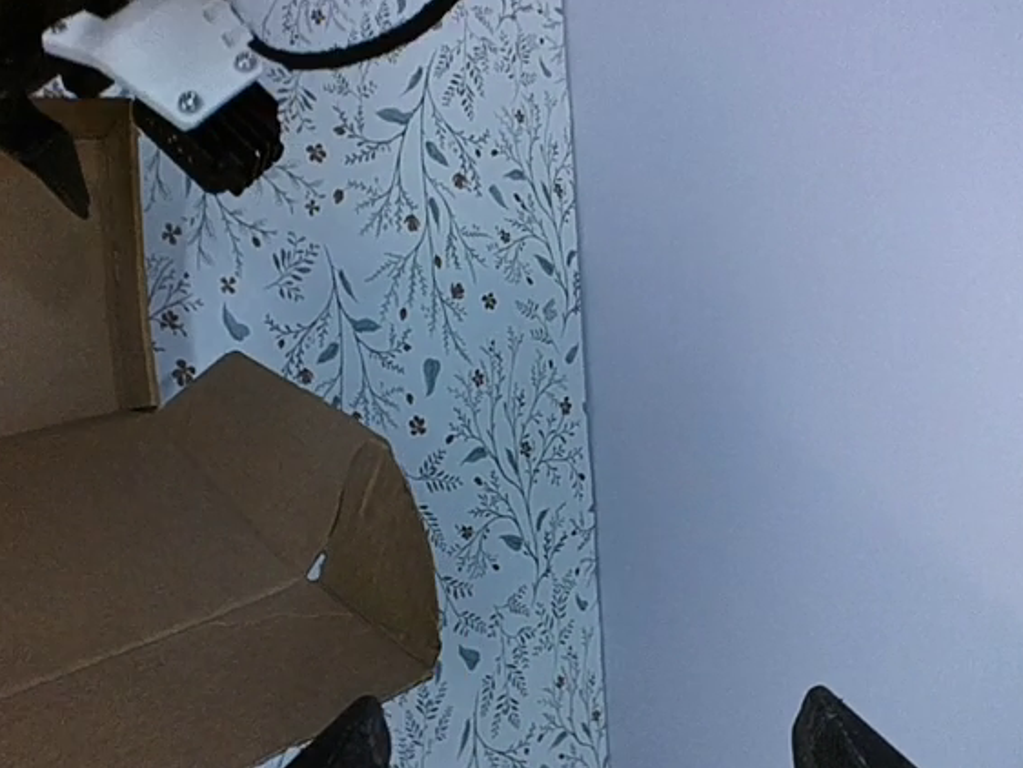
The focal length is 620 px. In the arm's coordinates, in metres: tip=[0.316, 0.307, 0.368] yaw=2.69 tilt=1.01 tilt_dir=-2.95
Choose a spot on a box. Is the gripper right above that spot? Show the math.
Box: pixel (186, 501)
Where the gripper would land: (137, 540)
Error right in the picture ≈ -0.005 m, ignoring height (the point only appears right of the landing spot because of the viewpoint)
Error up in the picture ≈ 0.032 m
Picture right, in the arm's axes = (cos(yaw), sin(yaw)) = (cos(2.69), sin(2.69)) = (-0.900, 0.436)
Picture up, in the arm's axes = (-sin(yaw), cos(yaw)) = (-0.436, -0.900)
Move = error right · picture right + error up · picture up = -0.005 · (-0.900, 0.436) + 0.032 · (-0.436, -0.900) = (-0.009, -0.031) m
Goal = tip + move = (0.316, 0.307) + (-0.009, -0.031) = (0.307, 0.276) m
Distance to move = √((-0.009)² + (-0.031)²) = 0.032 m
Lined up (within 0.02 m)? 0.032 ≥ 0.02, so no
